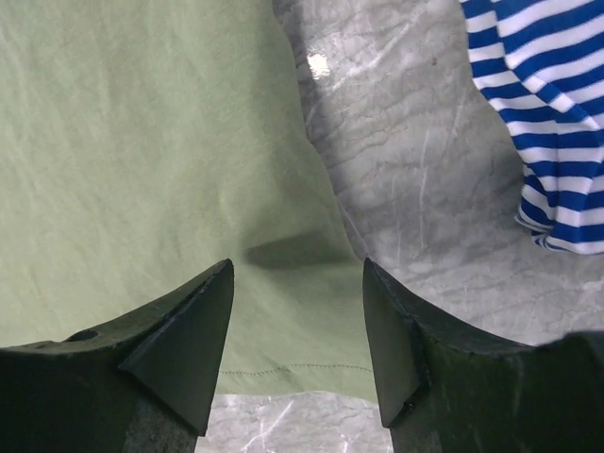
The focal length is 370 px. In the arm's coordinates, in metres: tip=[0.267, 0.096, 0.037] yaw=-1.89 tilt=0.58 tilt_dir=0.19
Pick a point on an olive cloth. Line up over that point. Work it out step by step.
Olive cloth: pixel (158, 158)
Where the gripper would land: (311, 250)
Gap right in the image ~ -0.081 m
Gap up in the image ~ 0.037 m
Image right, in the arm's axes = (cos(yaw), sin(yaw)) = (cos(-1.89), sin(-1.89)) = (-0.314, -0.949)
Image up, in the arm's axes = (-sin(yaw), cos(yaw)) = (0.949, -0.314)
Move = gap right * image right + gap up * image up = -0.081 * (-0.314, -0.949) + 0.037 * (0.949, -0.314) = (0.061, 0.065) m
Target = tip + move = (0.267, 0.096) + (0.061, 0.065) = (0.328, 0.161) m
Distance to move = sqrt(0.061**2 + 0.065**2) = 0.089 m
Lined up already (within 0.02 m)? 0.089 >= 0.02, so no
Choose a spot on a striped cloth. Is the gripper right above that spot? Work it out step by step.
Striped cloth: pixel (535, 51)
Where the gripper would land: (311, 250)
Gap right in the image ~ 0.073 m
Gap up in the image ~ 0.080 m
Image right, in the arm's axes = (cos(yaw), sin(yaw)) = (cos(-1.89), sin(-1.89)) = (-0.314, -0.949)
Image up, in the arm's axes = (-sin(yaw), cos(yaw)) = (0.949, -0.314)
Move = gap right * image right + gap up * image up = 0.073 * (-0.314, -0.949) + 0.080 * (0.949, -0.314) = (0.053, -0.094) m
Target = tip + move = (0.267, 0.096) + (0.053, -0.094) = (0.320, 0.002) m
Distance to move = sqrt(0.053**2 + (-0.094)**2) = 0.108 m
Lined up (within 0.02 m)? 0.108 >= 0.02, so no
